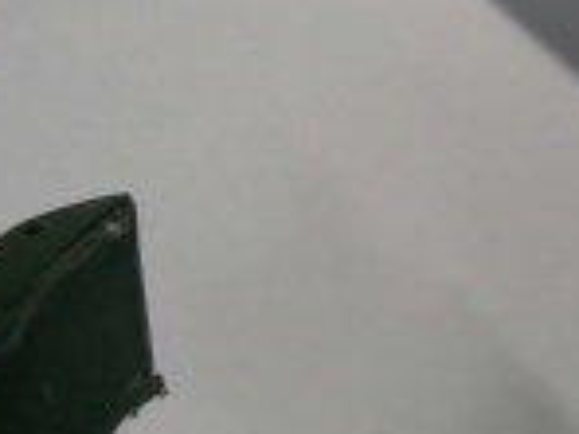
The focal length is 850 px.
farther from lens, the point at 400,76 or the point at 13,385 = the point at 400,76
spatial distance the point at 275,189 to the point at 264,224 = 9 millimetres
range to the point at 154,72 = 203 millimetres
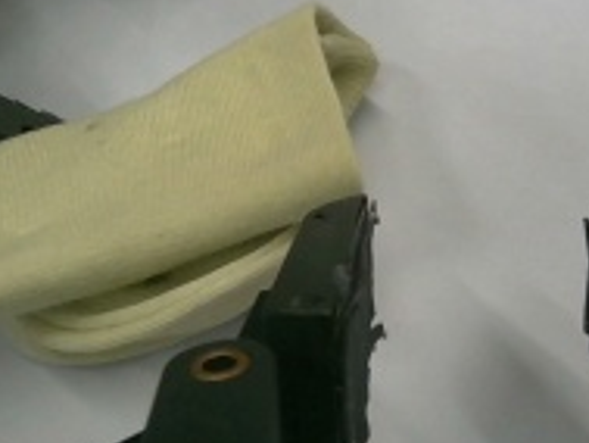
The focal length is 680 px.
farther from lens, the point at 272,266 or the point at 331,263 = the point at 272,266
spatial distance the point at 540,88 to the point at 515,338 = 67 millimetres
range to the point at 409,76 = 173 millimetres
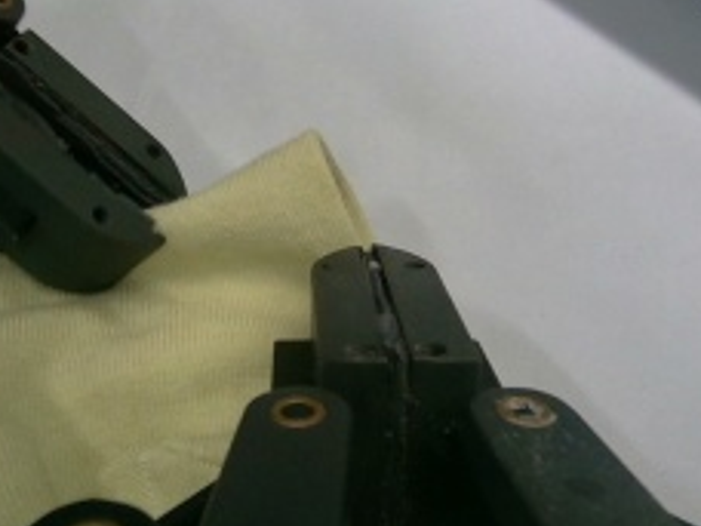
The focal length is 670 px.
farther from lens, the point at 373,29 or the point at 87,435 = the point at 373,29
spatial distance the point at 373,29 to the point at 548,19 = 43 millimetres
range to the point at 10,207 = 108 millimetres
